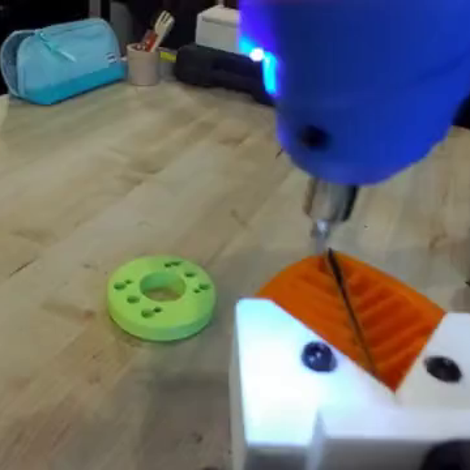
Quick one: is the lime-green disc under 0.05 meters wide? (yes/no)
no
